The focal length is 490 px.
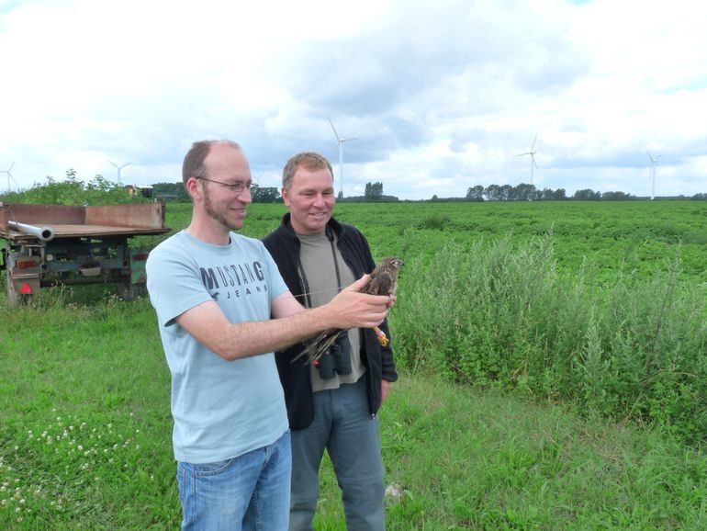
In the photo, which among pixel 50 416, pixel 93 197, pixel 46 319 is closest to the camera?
pixel 50 416

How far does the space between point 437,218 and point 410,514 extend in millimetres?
28170

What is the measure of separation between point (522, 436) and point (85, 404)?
164 inches

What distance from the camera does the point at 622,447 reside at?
395 centimetres

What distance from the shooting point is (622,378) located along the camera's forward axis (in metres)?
4.50

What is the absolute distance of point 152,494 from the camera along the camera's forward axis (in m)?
3.50

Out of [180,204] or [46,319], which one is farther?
[180,204]

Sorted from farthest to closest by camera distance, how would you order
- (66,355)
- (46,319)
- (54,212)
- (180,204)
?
(180,204) → (54,212) → (46,319) → (66,355)

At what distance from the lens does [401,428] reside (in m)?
4.39

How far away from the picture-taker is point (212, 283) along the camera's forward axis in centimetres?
191

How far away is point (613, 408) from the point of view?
4445 millimetres

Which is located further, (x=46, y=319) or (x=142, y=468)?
(x=46, y=319)

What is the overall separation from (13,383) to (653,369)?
6456 millimetres

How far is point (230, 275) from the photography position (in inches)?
78.4

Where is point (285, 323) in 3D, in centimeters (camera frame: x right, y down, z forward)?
(-24, 21, 173)

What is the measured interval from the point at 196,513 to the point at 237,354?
0.71m

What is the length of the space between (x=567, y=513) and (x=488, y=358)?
203cm

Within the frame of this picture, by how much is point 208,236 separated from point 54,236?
6.81 meters

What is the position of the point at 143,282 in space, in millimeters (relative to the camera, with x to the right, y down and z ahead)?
(-3846, 311, 8930)

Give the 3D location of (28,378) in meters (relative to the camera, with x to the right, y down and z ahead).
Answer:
(-3.66, 1.27, 5.48)

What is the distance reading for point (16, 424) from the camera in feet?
14.2

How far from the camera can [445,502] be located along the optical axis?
3424 millimetres
